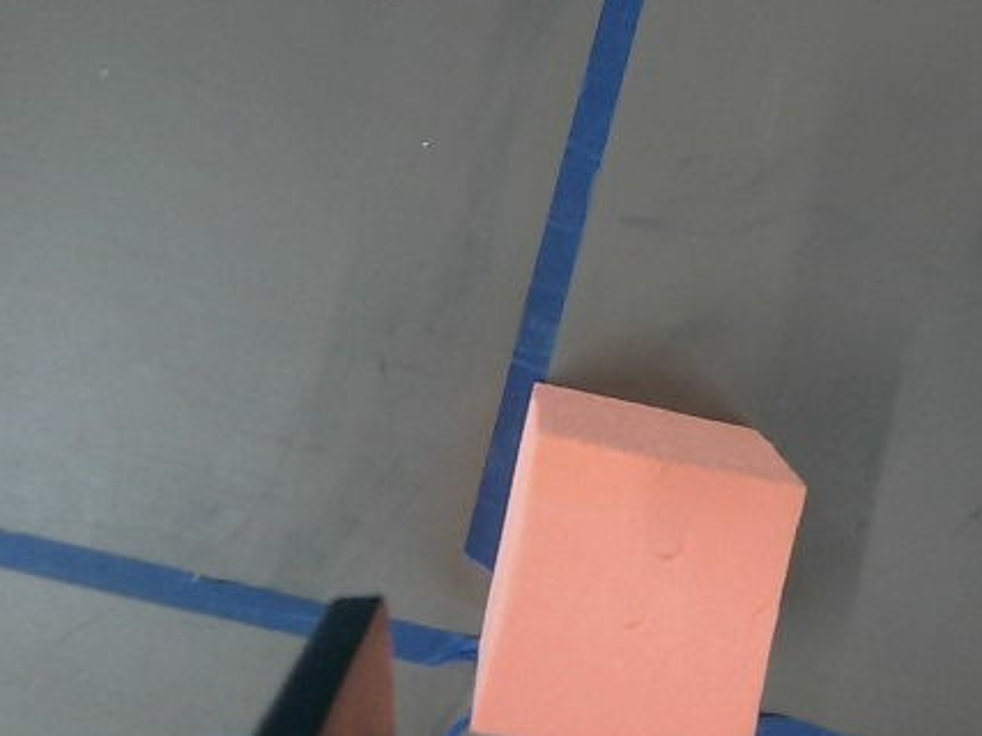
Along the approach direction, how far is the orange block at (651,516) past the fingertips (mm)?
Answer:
58
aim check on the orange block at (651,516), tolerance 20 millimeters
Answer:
yes
